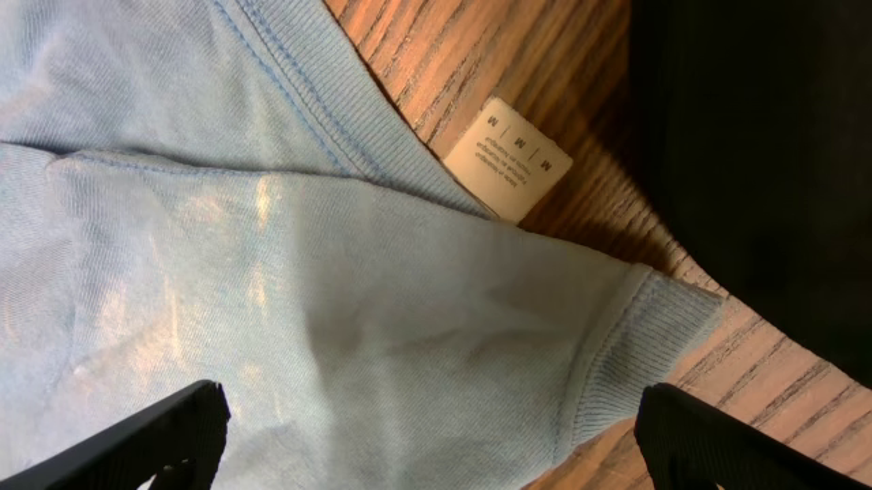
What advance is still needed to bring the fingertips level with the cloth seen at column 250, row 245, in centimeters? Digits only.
4.7
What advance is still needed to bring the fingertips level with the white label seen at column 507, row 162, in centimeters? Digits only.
4.0
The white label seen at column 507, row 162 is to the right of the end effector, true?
yes
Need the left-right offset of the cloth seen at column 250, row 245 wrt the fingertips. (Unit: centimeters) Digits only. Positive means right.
-5.4
